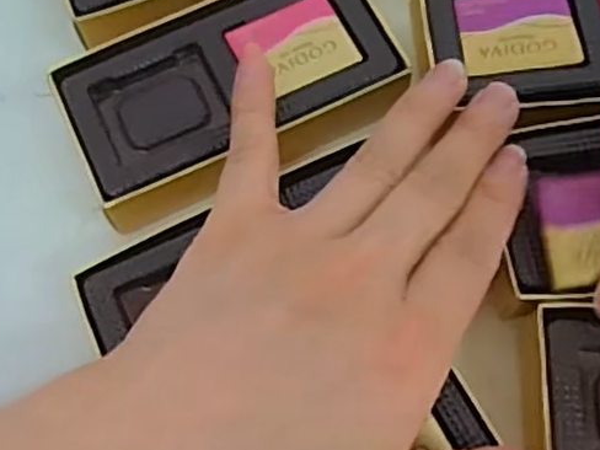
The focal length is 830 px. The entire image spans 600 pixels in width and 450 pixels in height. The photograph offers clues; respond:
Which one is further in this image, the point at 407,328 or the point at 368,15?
the point at 368,15

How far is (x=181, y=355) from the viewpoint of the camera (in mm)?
216

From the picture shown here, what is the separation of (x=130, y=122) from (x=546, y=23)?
14.7cm

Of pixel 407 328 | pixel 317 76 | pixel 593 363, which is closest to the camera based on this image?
pixel 407 328

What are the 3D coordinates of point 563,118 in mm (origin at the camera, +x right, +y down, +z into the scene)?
(86, -35, 270)

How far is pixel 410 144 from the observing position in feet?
0.835

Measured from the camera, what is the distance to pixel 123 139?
279mm

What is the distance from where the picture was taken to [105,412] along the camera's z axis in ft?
0.685

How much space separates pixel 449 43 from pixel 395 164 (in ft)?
0.194

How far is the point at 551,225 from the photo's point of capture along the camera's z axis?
0.814 ft

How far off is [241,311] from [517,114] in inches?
4.47

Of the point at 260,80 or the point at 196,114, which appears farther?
the point at 196,114

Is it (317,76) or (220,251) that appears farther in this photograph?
(317,76)

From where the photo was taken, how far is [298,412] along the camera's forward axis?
0.677ft

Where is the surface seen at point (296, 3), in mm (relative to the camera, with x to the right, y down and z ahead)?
(-1, -79, 291)

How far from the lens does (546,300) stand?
0.822ft

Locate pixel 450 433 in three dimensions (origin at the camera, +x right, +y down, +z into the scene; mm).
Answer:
(43, 60, 243)

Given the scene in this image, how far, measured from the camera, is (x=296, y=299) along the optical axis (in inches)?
8.56

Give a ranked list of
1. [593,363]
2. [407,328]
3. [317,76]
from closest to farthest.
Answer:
[407,328] < [593,363] < [317,76]

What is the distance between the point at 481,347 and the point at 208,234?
103 mm

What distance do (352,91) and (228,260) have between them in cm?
8.1

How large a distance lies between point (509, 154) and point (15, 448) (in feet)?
0.545

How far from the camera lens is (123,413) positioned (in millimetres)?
209
